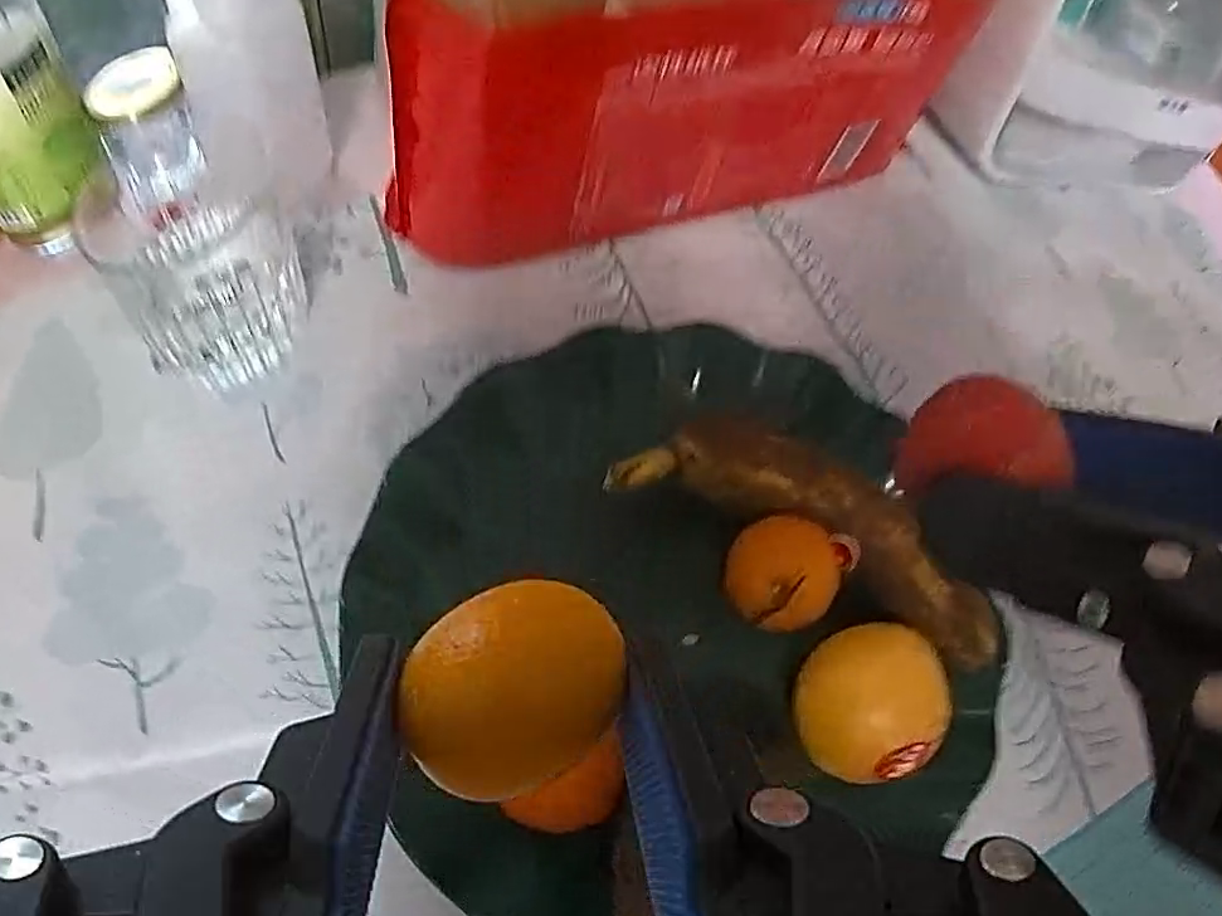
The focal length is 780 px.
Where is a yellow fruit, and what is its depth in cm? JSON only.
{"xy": [506, 693], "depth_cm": 10.3}
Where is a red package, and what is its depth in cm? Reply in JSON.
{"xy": [632, 69], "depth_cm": 24.2}
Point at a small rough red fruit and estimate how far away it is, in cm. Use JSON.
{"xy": [982, 427], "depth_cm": 11.0}
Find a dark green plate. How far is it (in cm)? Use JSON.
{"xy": [492, 495], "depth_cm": 28.6}
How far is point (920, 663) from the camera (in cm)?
21.6
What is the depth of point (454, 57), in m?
0.224
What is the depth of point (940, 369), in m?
0.326
